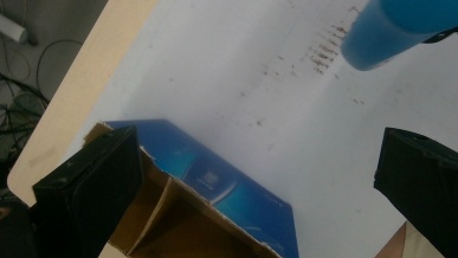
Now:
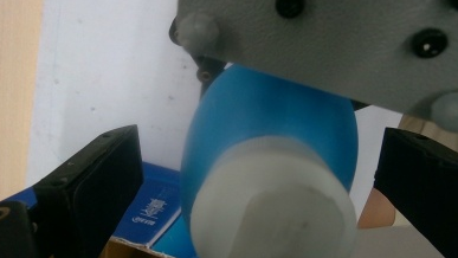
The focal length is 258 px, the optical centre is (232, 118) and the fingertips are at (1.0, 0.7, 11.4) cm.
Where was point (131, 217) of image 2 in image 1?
[195, 177]
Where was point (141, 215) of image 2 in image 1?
[202, 179]
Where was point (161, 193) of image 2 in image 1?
[214, 170]
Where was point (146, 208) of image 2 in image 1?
[205, 176]
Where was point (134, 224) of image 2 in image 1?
[198, 183]
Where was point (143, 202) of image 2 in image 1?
[202, 172]
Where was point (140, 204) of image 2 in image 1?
[199, 171]
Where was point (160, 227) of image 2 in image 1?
[218, 194]
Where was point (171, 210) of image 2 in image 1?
[225, 183]
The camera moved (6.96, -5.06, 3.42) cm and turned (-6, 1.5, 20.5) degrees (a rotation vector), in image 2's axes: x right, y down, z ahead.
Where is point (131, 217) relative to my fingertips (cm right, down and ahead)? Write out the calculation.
Match in image 1: (195, 177)
Lens distortion: small
Corrected for the turn = (195, 177) rotated by (6, -1.5, -20.5) degrees = (207, 160)
Parallax in x = 207 - 131 = 76 px
Pixels from centre = 207 - 232 = -25 px
Depth = (focal length * move right - pixels from centre * move ahead) / parallax = (258 * 6.96 - (-25) * 3.42) / 76 = (1795.68 - (-85.5)) / 76 = 1881.18 / 76 = 24.8 cm
Right of the camera = (x - centre x) * depth / focal length = (131 - 232) * 24.8 / 258 = -9.7 cm
Down from the camera = (y - centre y) * depth / focal length = (217 - 118) * 24.8 / 258 = 9.5 cm
From the fingertips = (right, down, depth) - fingertips = (-9.7, 9.5, 24.8) - (1.0, 0.7, 11.4) = (-10.7, 8.8, 13.4) cm
Between the fingers? no
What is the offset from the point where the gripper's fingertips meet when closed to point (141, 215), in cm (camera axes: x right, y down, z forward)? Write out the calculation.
Match in image 1: (202, 179)
Lens distortion: small
Corrected for the turn = (202, 179) rotated by (6, -1.5, -20.5) degrees = (214, 159)
Parallax in x = 214 - 141 = 73 px
Pixels from centre = 214 - 232 = -18 px
Depth = (focal length * move right - pixels from centre * move ahead) / parallax = (258 * 6.96 - (-18) * 3.42) / 73 = (1795.68 - (-61.56)) / 73 = 1857.24 / 73 = 25.4 cm
Right of the camera ≈ -9.1 cm
Down from the camera ≈ 9.7 cm
From the fingertips = (right, down, depth) - fingertips = (-9.1, 9.7, 25.4) - (1.0, 0.7, 11.4) = (-10.1, 9.0, 14.0) cm
Between the fingers? no
